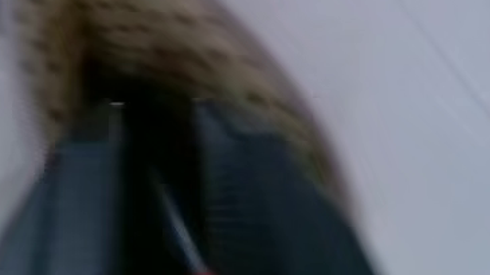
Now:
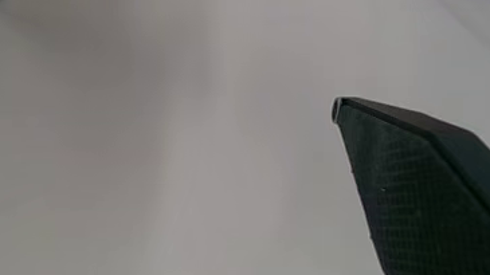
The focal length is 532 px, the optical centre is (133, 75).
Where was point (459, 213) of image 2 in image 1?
on the gripper
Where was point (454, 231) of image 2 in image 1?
on the gripper
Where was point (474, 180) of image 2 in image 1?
on the gripper
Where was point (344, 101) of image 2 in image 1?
on the gripper
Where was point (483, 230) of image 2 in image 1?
on the gripper
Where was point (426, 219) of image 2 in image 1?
on the gripper
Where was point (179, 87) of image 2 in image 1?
out of view
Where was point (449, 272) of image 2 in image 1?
on the gripper
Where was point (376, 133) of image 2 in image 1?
on the gripper
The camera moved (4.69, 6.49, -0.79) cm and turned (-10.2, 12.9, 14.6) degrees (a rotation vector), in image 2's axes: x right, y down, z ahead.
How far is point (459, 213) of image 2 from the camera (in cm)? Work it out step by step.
Same point in image 1: it moves with the camera, so can't triangulate
Depth ≈ 6.5 cm
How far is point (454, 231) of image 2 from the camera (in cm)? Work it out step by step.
Same point in image 1: it moves with the camera, so can't triangulate
Depth ≈ 6.6 cm
